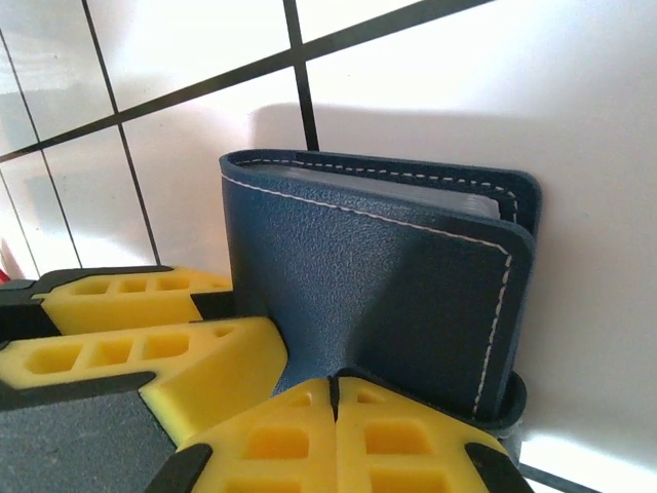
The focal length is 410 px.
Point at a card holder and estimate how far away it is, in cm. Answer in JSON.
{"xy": [393, 288], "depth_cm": 7.8}
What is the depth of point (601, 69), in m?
0.062
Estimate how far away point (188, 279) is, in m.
0.132
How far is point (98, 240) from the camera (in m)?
0.213
